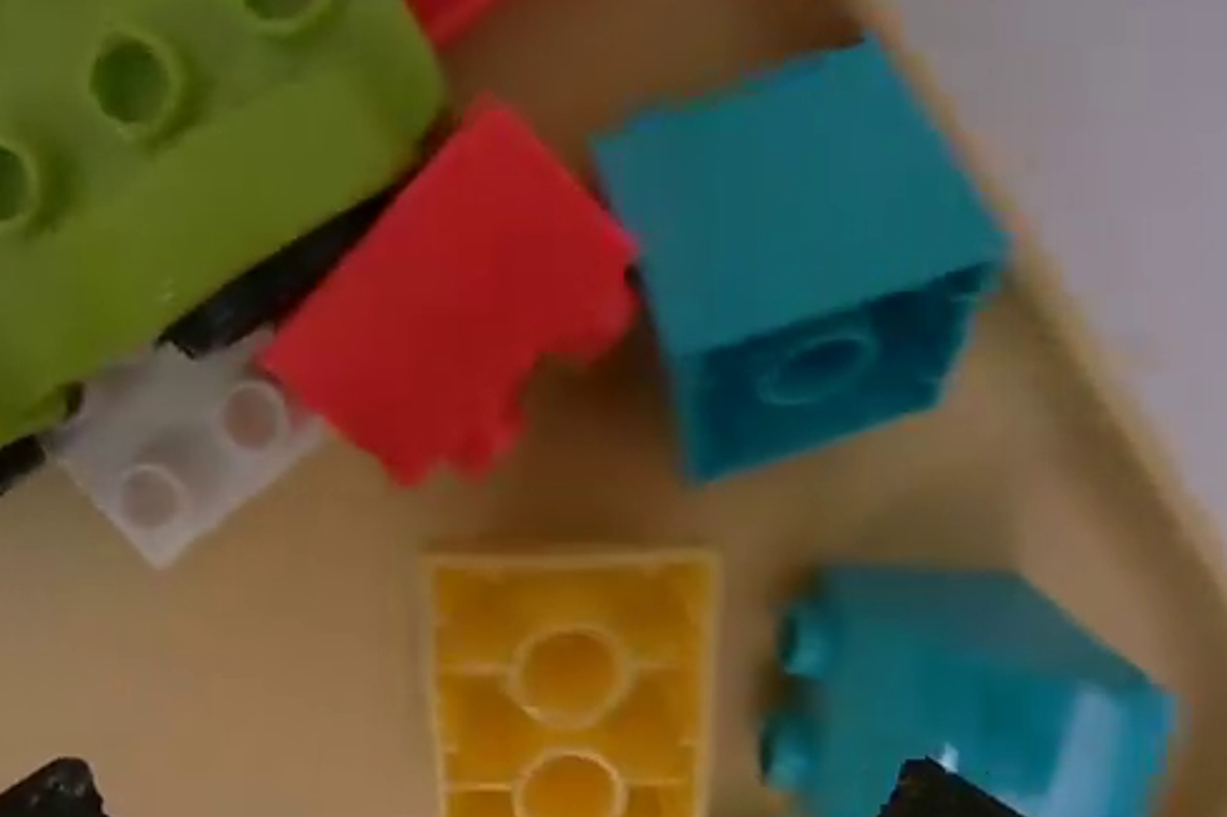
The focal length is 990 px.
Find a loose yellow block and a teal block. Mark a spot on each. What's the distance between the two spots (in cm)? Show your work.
Loose yellow block: pixel (569, 722), depth ≈ 11.4 cm
Teal block: pixel (979, 705), depth ≈ 10.9 cm
Offset across the image ≈ 4.6 cm
Depth offset = 11.4 - 10.9 = 0.5 cm
Total distance = sqrt(offset across the image^2 + depth offset^2) = sqrt(4.6^2 + 0.5^2) = 4.6 cm
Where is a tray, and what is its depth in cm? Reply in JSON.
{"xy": [237, 730], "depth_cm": 13.9}
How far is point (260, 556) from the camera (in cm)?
13.1
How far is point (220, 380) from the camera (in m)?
0.115
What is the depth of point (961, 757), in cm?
11.0
